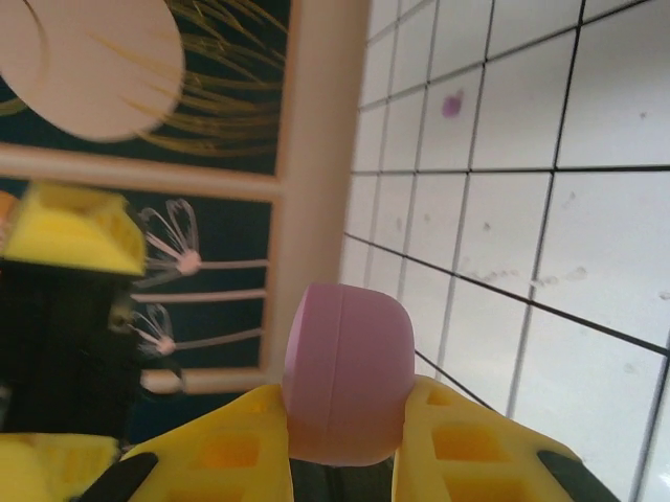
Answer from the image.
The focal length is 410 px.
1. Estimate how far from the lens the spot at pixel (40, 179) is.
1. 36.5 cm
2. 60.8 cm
2
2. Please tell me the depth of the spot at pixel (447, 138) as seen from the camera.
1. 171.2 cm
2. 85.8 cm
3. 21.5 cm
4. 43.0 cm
4
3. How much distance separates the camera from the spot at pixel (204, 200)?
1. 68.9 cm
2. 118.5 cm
1
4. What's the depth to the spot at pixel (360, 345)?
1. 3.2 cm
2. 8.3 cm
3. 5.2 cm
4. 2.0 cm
2
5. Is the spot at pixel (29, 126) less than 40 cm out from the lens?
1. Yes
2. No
2
